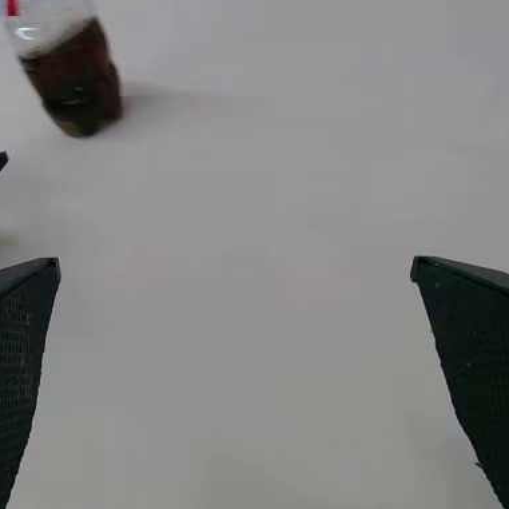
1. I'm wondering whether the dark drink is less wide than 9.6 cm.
Yep.
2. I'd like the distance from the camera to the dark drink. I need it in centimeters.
Somewhere near 38.3 cm.
